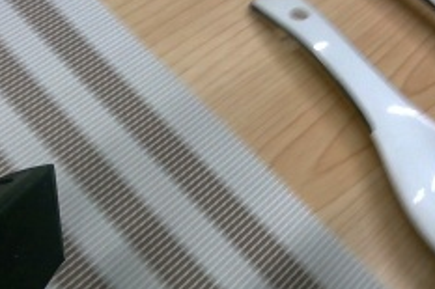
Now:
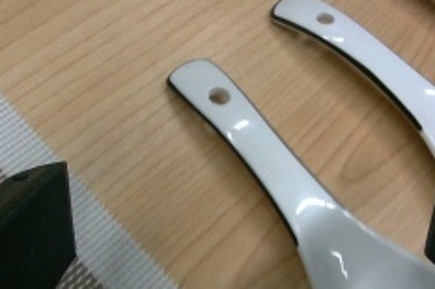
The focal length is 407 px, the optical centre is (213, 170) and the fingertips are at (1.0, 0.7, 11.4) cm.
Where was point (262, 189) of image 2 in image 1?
[340, 91]
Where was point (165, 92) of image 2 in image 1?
[248, 16]
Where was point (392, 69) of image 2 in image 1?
out of view
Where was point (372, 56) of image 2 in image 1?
out of view
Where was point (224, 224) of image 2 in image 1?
[304, 121]
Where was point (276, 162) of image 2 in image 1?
[352, 66]
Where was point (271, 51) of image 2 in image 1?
out of view
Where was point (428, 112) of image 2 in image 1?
out of view
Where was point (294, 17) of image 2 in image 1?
out of view
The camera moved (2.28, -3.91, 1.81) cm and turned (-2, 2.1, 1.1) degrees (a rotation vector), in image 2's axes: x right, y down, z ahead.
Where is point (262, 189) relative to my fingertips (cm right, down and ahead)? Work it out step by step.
Match in image 1: (340, 91)
Lens distortion: small
With the camera's turn undone = (340, 91) rotated by (2, -2.1, -1.1) degrees = (323, 75)
Parallax in y = 75 - 189 = -114 px
Pixels from centre = 75 - 170 = -95 px
Depth = (focal length × move down - pixels from centre × move ahead) / parallax = (407 × (-3.91) - (-95) × 1.81) / (-114) = (-1591.37 - (-171.95)) / (-114) = -1419.42 / (-114) = 12.5 cm
Right of the camera = (x - centre x) × depth / focal length = (262 - 213) × 12.5 / 407 = 1.5 cm
Down from the camera = (y - centre y) × depth / focal length = (189 - 170) × 12.5 / 407 = 0.6 cm
From the fingertips = (right, down, depth) - fingertips = (1.5, 0.6, 12.5) - (1.0, 0.7, 11.4) = (0.5, -0.1, 1.1) cm
If I closed now, would that point be between the fingertips? maybe
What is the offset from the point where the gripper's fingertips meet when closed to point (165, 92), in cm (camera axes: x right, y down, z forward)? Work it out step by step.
Match in image 1: (248, 16)
Lens distortion: small
With the camera's turn undone = (248, 16) rotated by (2, -2.1, -1.1) degrees = (230, -1)
Parallax in y = -1 - 92 = -93 px
Pixels from centre = -1 - 170 = -171 px
Depth = (focal length × move down - pixels from centre × move ahead) / parallax = (407 × (-3.91) - (-171) × 1.81) / (-93) = (-1591.37 - (-309.51)) / (-93) = -1281.86 / (-93) = 13.8 cm
Right of the camera = (x - centre x) × depth / focal length = (165 - 213) × 13.8 / 407 = -1.6 cm
Down from the camera = (y - centre y) × depth / focal length = (92 - 170) × 13.8 / 407 = -2.6 cm
From the fingertips = (right, down, depth) - fingertips = (-1.6, -2.6, 13.8) - (1.0, 0.7, 11.4) = (-2.6, -3.3, 2.4) cm
If I closed now, would that point be between the fingertips? no
